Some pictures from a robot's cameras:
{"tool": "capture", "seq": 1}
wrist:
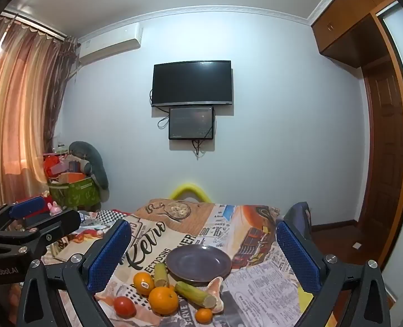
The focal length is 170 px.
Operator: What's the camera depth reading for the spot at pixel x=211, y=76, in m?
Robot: 1.40 m
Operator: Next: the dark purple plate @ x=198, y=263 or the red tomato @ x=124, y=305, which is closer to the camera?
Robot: the red tomato
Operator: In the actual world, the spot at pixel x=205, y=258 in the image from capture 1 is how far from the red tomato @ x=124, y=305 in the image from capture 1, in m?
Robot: 0.30 m
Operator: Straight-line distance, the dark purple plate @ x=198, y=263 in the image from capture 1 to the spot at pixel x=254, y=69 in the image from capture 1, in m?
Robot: 1.62 m
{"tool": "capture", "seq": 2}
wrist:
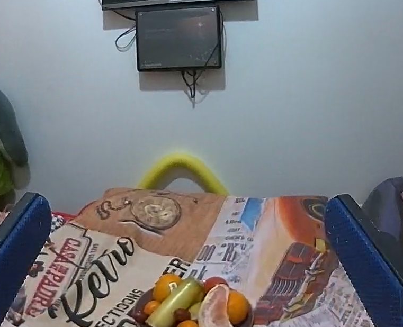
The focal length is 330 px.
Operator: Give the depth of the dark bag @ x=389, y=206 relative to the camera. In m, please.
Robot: 1.37 m
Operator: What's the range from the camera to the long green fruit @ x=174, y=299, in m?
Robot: 0.48 m
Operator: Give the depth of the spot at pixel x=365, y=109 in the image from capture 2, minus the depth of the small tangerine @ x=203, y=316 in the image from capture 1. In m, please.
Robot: 1.22 m
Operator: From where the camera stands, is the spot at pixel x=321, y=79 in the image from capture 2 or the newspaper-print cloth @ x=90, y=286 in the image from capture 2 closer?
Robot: the newspaper-print cloth @ x=90, y=286 in the image from capture 2
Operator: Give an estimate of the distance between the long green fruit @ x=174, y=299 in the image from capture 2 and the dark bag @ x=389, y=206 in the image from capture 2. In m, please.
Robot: 1.29 m
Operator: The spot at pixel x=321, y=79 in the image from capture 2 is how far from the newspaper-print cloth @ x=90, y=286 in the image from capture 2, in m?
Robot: 1.33 m
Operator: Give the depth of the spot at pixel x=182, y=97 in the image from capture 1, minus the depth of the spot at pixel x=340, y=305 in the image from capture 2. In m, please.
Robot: 0.94 m
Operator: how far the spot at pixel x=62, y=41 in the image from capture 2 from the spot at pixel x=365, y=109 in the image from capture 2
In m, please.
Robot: 1.58 m
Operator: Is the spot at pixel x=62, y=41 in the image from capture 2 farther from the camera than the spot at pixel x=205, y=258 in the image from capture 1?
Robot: yes
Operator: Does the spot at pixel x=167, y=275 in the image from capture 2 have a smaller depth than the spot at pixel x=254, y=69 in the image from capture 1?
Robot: yes
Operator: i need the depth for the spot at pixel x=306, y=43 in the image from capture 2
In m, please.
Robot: 1.40 m
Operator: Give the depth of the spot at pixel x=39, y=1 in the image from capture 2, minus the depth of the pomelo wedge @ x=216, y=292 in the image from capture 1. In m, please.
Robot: 1.13 m
